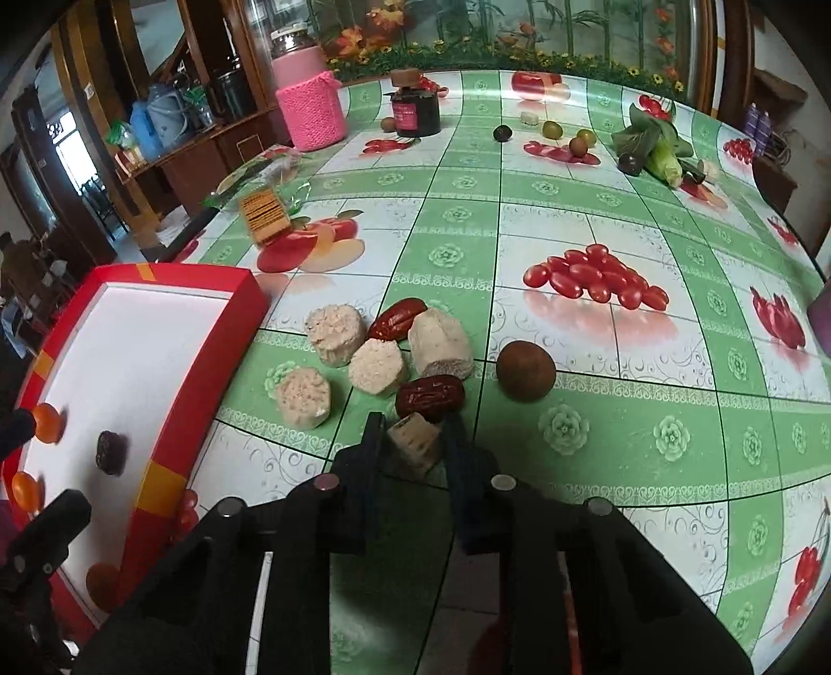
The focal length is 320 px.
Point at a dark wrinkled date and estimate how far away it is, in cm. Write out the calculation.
Location: (437, 394)
Edge pixels: (395, 405), (464, 394)
Size in the image = √((464 − 395)² + (405 − 394)²) = 70 px
Actual size ≈ 2.7 cm
Distance = focal length × actual size ÷ size in the image = 320 × 2.7 ÷ 70 = 12.3 cm
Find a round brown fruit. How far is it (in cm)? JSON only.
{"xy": [526, 371], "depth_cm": 11.8}
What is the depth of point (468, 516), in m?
0.069
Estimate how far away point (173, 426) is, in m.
0.112
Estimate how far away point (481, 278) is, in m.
0.173
